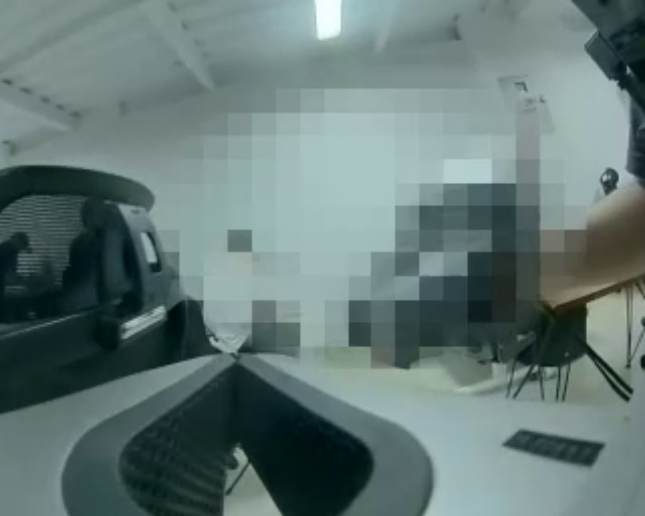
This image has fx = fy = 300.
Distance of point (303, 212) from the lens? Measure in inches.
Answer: 105.7
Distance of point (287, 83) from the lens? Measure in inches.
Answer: 101.5
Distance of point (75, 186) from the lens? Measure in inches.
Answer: 8.6
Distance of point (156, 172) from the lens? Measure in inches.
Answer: 102.0
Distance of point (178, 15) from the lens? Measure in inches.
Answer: 63.4
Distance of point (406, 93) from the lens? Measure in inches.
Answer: 103.1
